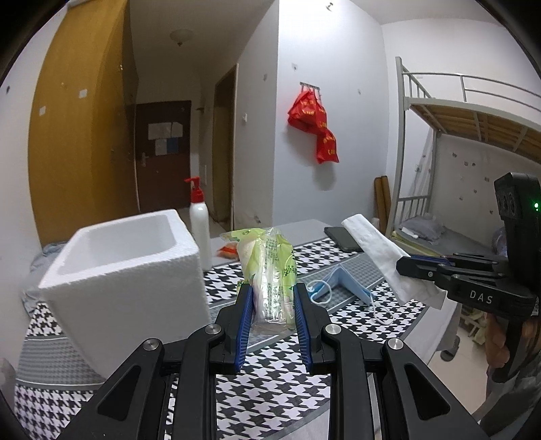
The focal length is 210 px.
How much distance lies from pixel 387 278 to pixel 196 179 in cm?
37.1

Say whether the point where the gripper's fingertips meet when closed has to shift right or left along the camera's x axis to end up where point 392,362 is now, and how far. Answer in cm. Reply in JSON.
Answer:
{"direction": "right", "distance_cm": 4.3}

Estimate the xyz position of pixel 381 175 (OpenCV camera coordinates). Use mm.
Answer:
(1323, -718, 2188)

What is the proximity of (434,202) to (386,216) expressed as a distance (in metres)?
0.633

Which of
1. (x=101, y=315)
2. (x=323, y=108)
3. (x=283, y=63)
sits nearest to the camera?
(x=101, y=315)

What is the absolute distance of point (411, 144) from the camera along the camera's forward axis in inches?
71.21

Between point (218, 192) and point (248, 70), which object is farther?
point (218, 192)

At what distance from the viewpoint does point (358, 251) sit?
543mm

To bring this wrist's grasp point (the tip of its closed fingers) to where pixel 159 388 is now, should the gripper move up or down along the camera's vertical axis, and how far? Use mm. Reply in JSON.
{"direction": "down", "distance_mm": 19}

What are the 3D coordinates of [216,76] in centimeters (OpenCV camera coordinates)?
(-77.5, -223.1, 222.4)

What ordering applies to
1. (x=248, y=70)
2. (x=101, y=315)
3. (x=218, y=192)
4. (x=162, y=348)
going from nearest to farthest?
(x=162, y=348) → (x=101, y=315) → (x=248, y=70) → (x=218, y=192)

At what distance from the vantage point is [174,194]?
3.527 metres

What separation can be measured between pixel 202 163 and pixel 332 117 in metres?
2.446

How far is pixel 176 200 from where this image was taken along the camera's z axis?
3579 millimetres

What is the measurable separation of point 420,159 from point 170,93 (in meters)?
3.986

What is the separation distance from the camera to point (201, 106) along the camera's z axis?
3.010 meters

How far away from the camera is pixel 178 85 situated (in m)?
2.768

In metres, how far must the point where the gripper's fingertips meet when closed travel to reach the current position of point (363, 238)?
0.131

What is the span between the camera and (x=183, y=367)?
0.186 feet

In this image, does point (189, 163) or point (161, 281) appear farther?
point (189, 163)

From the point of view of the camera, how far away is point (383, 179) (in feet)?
7.082

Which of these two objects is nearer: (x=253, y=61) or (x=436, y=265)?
(x=436, y=265)

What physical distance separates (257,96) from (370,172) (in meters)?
1.424

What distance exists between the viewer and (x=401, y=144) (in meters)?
1.142

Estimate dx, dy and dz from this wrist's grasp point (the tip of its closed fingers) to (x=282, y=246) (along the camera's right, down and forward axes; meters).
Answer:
(0.007, -0.027, 0.011)

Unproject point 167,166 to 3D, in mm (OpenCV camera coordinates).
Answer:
(-1880, -1242, 3280)

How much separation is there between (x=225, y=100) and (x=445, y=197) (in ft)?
9.435
